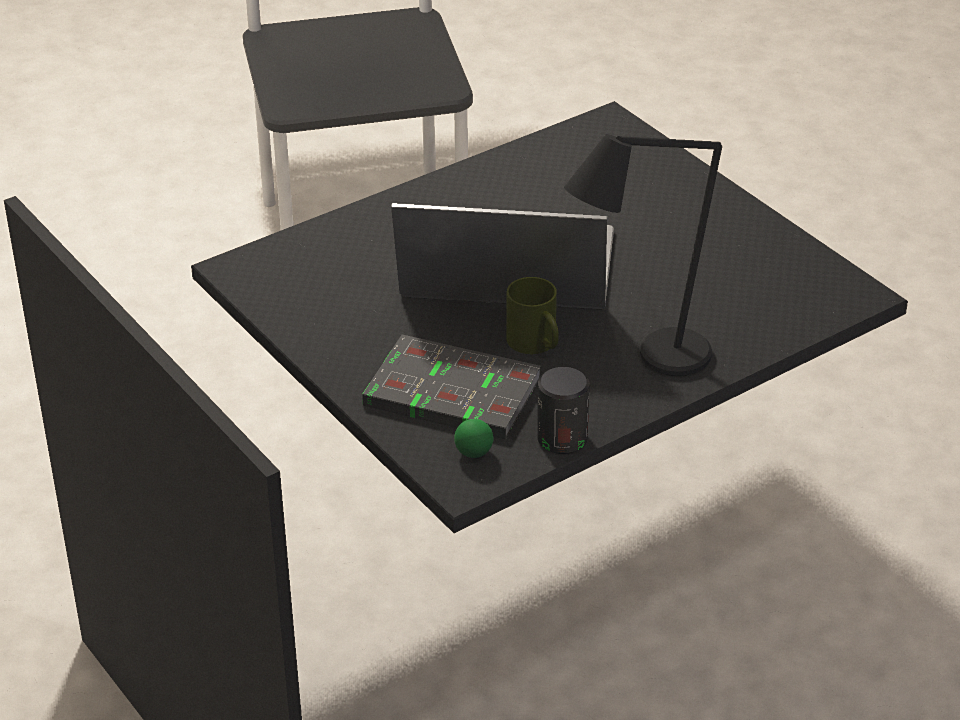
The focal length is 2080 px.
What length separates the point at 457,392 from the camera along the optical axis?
122.32 inches

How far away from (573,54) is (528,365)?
2339 mm

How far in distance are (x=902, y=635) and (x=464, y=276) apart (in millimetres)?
1094

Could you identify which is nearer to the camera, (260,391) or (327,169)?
(260,391)

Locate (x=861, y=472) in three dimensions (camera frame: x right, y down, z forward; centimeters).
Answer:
(74.7, 22.0, 406.5)

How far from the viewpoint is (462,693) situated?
3.616m

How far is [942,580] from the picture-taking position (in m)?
3.828

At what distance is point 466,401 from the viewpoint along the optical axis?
121.65 inches

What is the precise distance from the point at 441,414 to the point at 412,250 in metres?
0.308

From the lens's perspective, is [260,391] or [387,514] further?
[260,391]

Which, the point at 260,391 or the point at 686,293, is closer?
the point at 686,293

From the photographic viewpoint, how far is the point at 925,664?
3663 mm

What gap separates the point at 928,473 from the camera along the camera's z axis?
4062 millimetres

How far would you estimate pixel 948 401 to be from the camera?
4.235 metres

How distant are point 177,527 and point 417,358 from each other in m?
0.450

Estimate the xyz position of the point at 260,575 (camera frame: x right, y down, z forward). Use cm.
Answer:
(-29.5, 29.0, 279.4)

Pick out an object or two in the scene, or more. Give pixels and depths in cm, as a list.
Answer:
- can (563,410): 297.2 cm
- mug (531,315): 316.8 cm

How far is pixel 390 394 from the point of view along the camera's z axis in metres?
3.104
